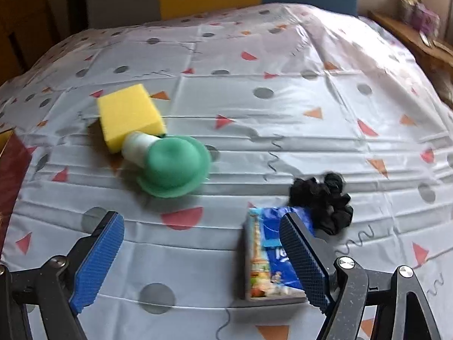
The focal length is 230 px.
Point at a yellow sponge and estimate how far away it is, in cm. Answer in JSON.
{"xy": [128, 110], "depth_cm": 27.3}
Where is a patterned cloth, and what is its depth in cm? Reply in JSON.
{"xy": [287, 91], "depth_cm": 32.1}
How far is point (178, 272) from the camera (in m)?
0.169
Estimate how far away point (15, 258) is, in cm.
16.8
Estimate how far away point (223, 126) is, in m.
0.282
